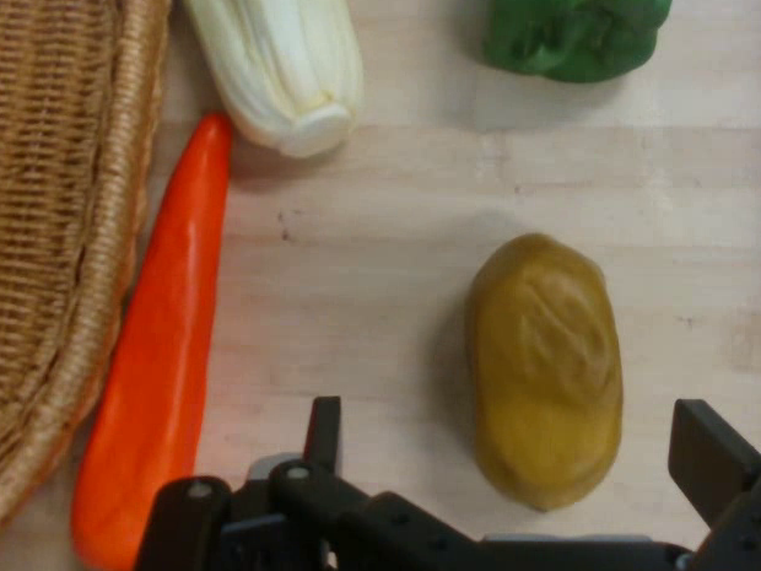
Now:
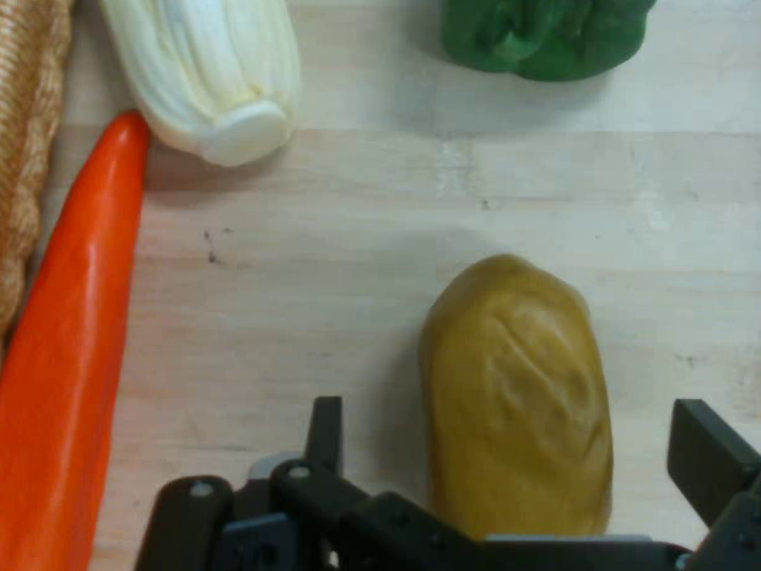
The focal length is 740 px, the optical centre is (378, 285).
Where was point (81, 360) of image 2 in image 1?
[187, 320]
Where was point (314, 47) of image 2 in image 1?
[370, 53]
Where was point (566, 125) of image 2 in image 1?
[587, 121]
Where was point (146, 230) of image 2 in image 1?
[230, 212]
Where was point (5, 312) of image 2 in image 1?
[125, 281]
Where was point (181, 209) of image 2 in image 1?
[258, 194]
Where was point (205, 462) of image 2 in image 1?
[283, 406]
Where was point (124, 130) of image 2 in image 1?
[213, 128]
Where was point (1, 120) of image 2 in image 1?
[134, 126]
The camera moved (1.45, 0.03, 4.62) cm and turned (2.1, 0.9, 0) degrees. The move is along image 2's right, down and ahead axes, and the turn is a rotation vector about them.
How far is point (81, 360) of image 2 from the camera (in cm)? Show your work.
Match in image 1: (187, 320)
Lens distortion: small
Corrected for the turn = (187, 320) rotated by (-2.1, -0.9, 0) degrees = (174, 347)
Shift in x = 174 - 81 = 93 px
Pixels from centre = 174 - 378 = -204 px
Depth = (focal length * move right - pixels from centre * move ahead) / shift = (740 * 1.45 - (-204) * 4.62) / 93 = (1073 - (-942.48)) / 93 = 2015.48 / 93 = 21.7 cm
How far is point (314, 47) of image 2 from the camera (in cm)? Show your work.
Match in image 1: (370, 53)
Lens distortion: small
Corrected for the turn = (370, 53) rotated by (-2.1, -0.9, 0) degrees = (359, 82)
Shift in x = 359 - 314 = 45 px
Pixels from centre = 359 - 378 = -19 px
Depth = (focal length * move right - pixels from centre * move ahead) / shift = (740 * 1.45 - (-19) * 4.62) / 45 = (1073 - (-87.78)) / 45 = 1160.78 / 45 = 25.8 cm
